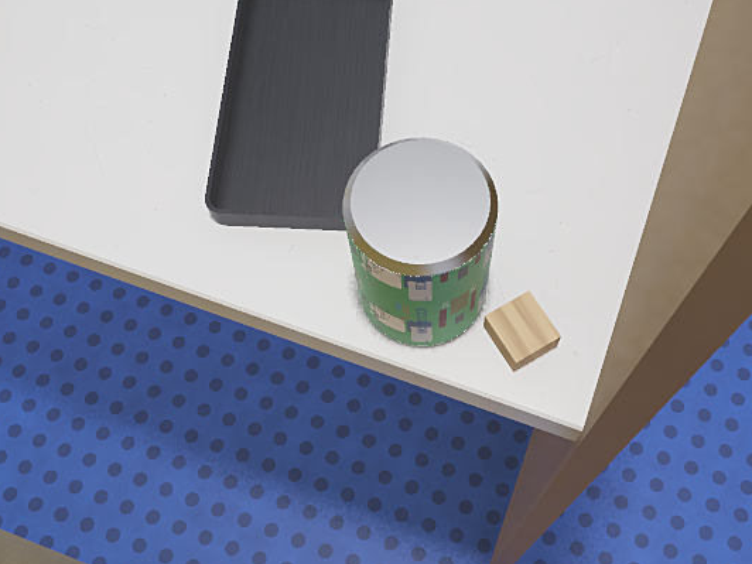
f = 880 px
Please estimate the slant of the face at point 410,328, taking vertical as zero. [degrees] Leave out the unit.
0

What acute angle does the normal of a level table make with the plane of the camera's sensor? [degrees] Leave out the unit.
67

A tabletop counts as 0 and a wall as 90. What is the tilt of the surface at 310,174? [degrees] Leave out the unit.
0

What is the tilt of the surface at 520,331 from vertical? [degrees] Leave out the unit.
90

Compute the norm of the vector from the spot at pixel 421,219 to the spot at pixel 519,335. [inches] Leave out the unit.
4

